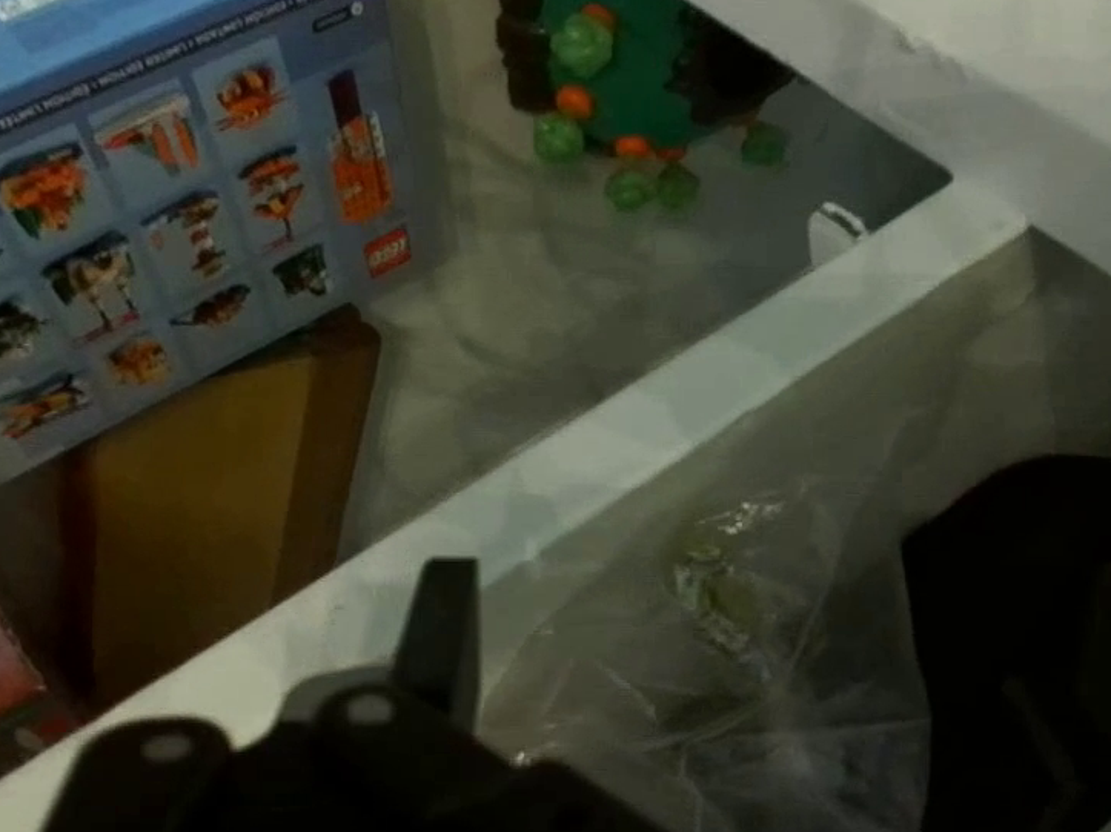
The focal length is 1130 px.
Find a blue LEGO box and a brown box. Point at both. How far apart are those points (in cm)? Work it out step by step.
Blue LEGO box: pixel (160, 215), depth ~ 36.9 cm
Brown box: pixel (220, 490), depth ~ 52.0 cm
Gap across the image ~ 9.5 cm
Depth gap = 52.0 - 36.9 = 15.1 cm
Straight-line distance = sqrt(gap across the image**2 + depth gap**2) = sqrt(9.5**2 + 15.1**2) = 17.8 cm
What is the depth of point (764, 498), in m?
0.247
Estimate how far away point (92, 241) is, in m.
0.359
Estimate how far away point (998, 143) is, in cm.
24.4
